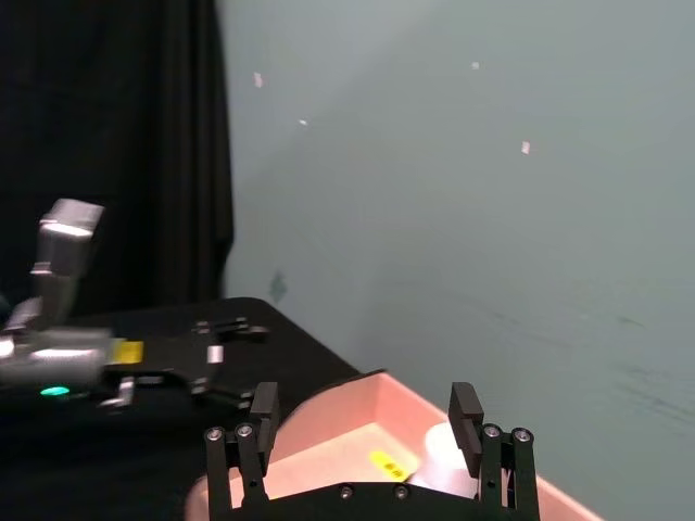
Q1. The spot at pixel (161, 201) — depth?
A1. roughly 0.971 metres

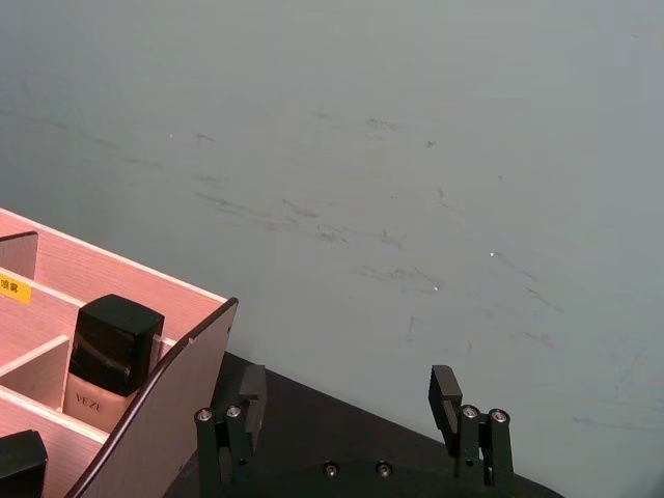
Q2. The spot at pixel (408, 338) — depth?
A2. roughly 0.426 metres

